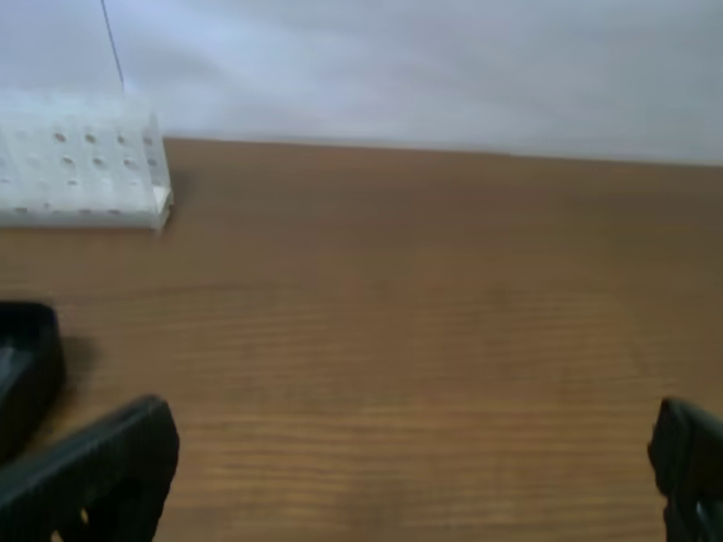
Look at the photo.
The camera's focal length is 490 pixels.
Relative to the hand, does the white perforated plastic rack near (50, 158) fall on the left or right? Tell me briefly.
From what I can see, left.
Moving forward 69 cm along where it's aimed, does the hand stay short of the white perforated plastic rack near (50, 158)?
no
